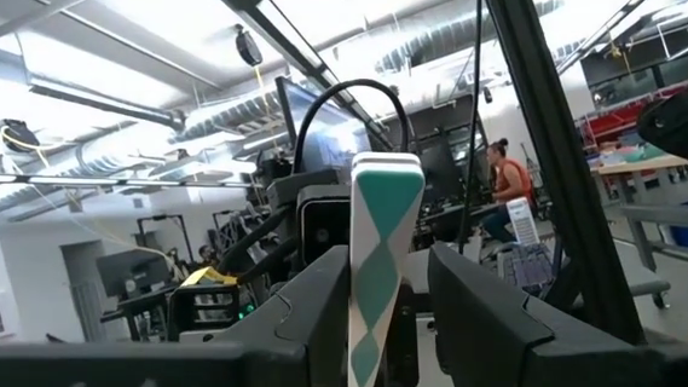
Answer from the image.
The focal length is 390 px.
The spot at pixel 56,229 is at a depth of 192.7 in.
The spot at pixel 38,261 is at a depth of 186.8 in.
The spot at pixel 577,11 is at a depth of 162.6 in.
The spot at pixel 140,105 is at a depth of 157.3 in.
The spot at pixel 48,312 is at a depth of 184.7 in.
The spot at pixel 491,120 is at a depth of 177.5 in.
